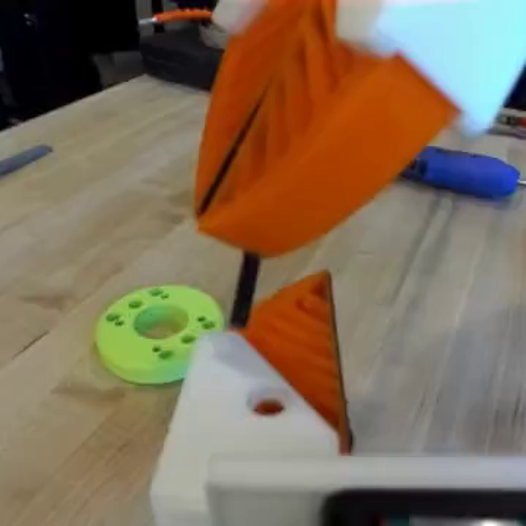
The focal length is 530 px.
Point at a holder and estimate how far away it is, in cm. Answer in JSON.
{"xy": [126, 348], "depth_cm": 35.8}
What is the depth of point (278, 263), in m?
0.481
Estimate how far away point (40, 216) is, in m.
0.514
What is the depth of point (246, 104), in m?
0.125
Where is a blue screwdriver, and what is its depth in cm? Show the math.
Pixel: (465, 173)
Endpoints: (462, 193), (471, 154)
Size in pixels = sqrt((471 - 462)^2 + (193 - 154)^2) = 40 px
Actual size: about 4.3 cm
Distance = focal length * actual size / size in pixels = 530 * 4.3 / 40 = 57.0 cm
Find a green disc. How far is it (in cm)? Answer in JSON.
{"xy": [158, 329], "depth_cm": 39.7}
